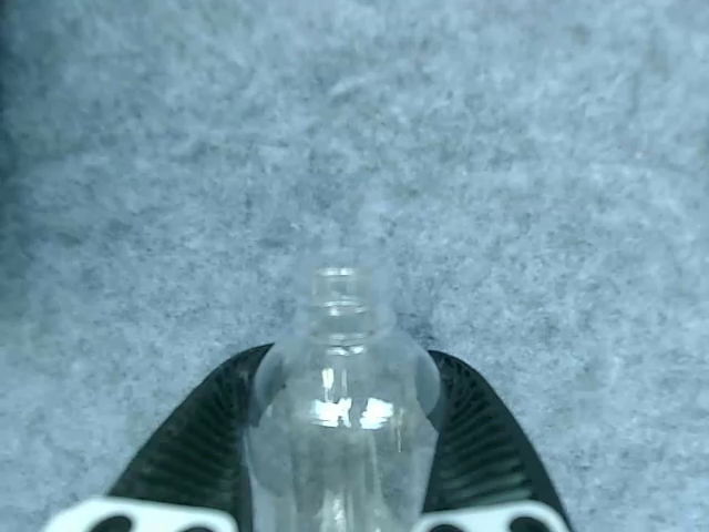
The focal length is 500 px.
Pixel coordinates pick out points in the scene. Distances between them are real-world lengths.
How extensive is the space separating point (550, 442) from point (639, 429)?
0.023 meters

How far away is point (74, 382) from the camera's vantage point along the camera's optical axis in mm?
123

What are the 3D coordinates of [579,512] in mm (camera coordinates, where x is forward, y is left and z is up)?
(135, -57, -66)

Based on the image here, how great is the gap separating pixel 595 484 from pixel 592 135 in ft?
0.296

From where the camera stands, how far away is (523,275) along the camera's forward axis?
11.4cm

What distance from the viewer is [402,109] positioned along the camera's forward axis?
102 millimetres

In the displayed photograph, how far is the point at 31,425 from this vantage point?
128 millimetres

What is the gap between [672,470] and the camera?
0.428 feet

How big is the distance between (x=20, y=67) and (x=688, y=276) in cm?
15.0

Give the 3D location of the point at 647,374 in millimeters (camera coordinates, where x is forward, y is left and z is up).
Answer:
(121, -68, -26)

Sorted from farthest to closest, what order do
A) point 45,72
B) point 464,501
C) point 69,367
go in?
point 69,367, point 45,72, point 464,501

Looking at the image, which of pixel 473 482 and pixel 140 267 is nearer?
pixel 473 482

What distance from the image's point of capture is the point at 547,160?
105mm

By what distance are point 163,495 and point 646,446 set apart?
11.5 centimetres

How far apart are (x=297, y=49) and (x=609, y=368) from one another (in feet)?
0.332

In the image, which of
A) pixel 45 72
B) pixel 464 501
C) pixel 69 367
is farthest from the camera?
pixel 69 367

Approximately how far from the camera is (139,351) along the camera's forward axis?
121mm

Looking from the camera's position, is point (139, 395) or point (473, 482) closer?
point (473, 482)

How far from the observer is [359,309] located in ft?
0.359

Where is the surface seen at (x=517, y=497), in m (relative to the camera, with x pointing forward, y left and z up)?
(0.079, -0.024, -0.036)

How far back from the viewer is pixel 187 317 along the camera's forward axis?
0.118 metres

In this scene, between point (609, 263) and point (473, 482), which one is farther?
point (609, 263)

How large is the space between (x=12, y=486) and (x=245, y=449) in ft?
0.287
